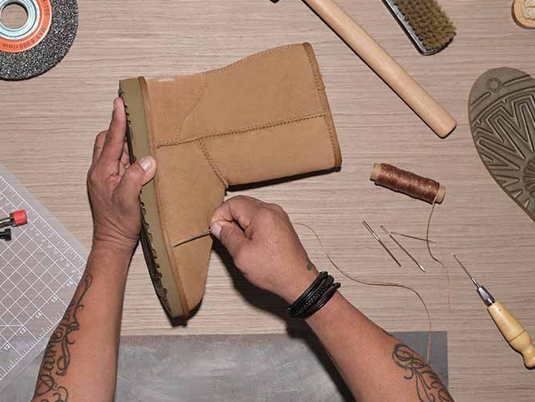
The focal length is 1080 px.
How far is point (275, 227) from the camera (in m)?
1.19
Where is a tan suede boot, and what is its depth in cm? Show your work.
Location: (219, 151)
Opposite edges: (146, 260), (305, 44)
Size in pixels = sqrt((305 - 146)^2 + (260 - 44)^2) = 268 px
Physical size ≈ 30.8 cm
Distance from the camera = focal length * physical size / size in pixels = 1080 * 30.8 / 268 = 124.1 cm
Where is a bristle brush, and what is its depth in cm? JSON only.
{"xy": [415, 9], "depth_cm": 130.1}
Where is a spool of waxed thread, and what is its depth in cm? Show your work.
Location: (407, 183)
Opposite edges: (372, 170), (444, 196)
Size in pixels = sqrt((444 - 372)^2 + (196 - 170)^2) = 77 px
Physical size ≈ 9.2 cm
Distance from the camera = focal length * physical size / size in pixels = 1080 * 9.2 / 77 = 129.0 cm
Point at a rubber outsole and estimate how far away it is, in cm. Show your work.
Location: (150, 201)
Opposite edges: (127, 80), (172, 315)
Size in pixels = sqrt((172 - 127)^2 + (315 - 80)^2) = 239 px
Physical size ≈ 27.2 cm
Distance from the camera = focal length * physical size / size in pixels = 1080 * 27.2 / 239 = 122.9 cm
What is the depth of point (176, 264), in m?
1.23
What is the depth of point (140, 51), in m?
1.31
